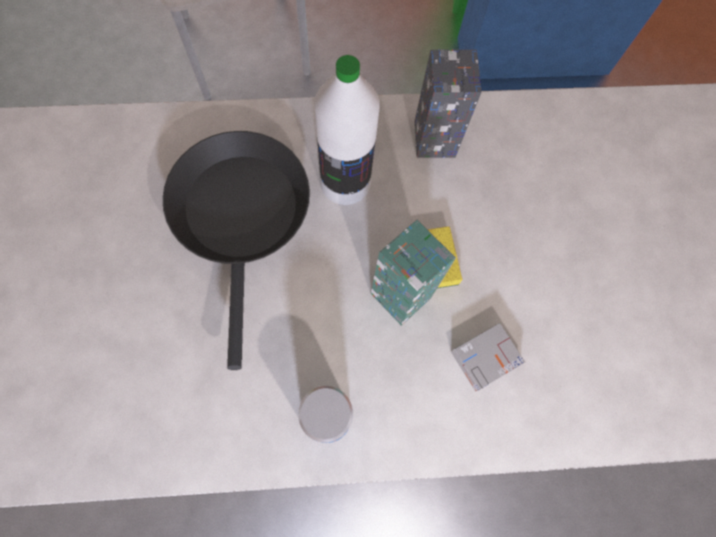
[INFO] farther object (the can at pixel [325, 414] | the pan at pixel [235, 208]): The pan.
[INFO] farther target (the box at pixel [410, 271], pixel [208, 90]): Pixel [208, 90].
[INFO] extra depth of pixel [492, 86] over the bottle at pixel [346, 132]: 1.358 m.
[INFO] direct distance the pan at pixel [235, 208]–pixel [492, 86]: 1.479 m.
